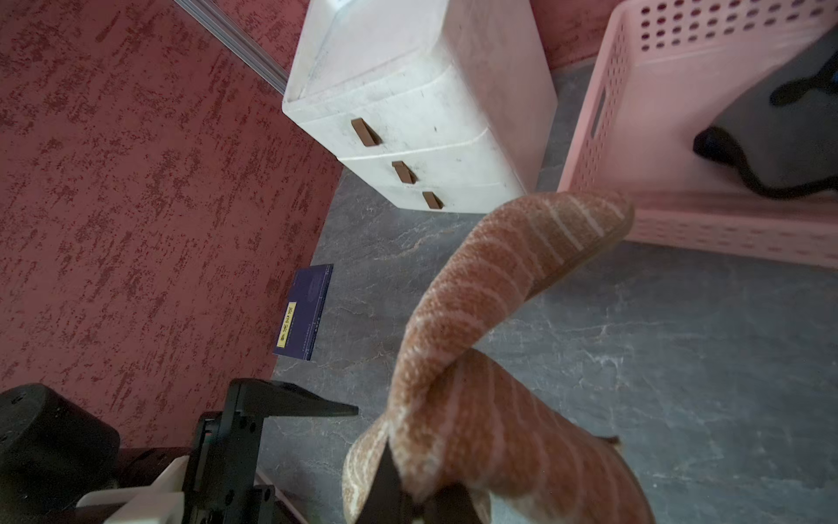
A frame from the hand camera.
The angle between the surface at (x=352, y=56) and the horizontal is 1 degree.
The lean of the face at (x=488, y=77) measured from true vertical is 2 degrees.
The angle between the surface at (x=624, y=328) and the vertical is 90 degrees.
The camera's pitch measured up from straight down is 42 degrees.
